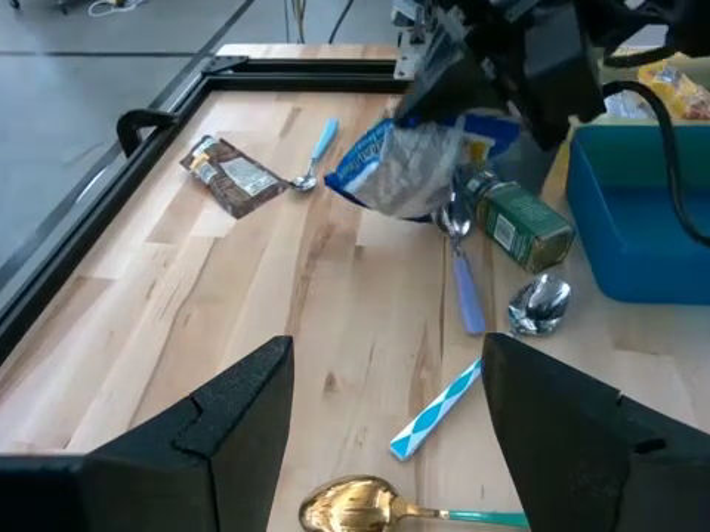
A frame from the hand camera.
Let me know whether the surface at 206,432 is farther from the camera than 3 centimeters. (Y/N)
Y
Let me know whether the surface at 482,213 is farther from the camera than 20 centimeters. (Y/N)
Y
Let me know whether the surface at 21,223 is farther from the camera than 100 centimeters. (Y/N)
Y
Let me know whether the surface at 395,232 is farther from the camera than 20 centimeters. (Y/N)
Y
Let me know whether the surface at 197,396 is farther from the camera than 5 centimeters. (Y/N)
Y
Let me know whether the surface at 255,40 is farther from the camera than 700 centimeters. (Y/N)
N
